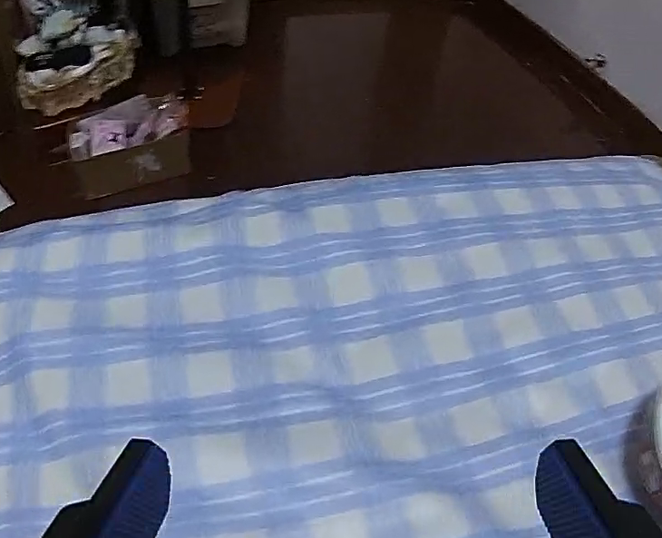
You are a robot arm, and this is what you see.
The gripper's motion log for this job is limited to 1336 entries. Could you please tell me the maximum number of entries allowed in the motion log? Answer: The motion log is limited to 1336 entries.
Guess how far point (x=245, y=55) is from the lens. Use a full sentence. Answer: Point (x=245, y=55) is at a depth of 1516 millimetres.
500 millimetres — is point (x=4, y=91) closer than that to the camera? Return a boolean. Answer: False
Camera-to-blue checked cloth seen at (x=326, y=343) range? Use a full sentence. Answer: The z-distance from the camera to the blue checked cloth seen at (x=326, y=343) is 350 millimetres.
From the camera, how far is point (x=408, y=307)? Use a full sentence. Answer: The camera sees point (x=408, y=307) at a depth of 369 millimetres.
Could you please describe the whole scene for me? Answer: A cloth-covered surface fills most of the view, with two dark gripper fingers at the bottom and part of a rounded object at the right edge. Beyond it is a dark, shiny brown floor with an open cardboard box and a basket-like container of mixed items at the upper left. A pale wall is visible at the upper right.
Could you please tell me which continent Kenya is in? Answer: Kenya is in Africa.
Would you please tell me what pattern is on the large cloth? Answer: It has a checked pattern of blue bands and pale squares, with thin white lines.
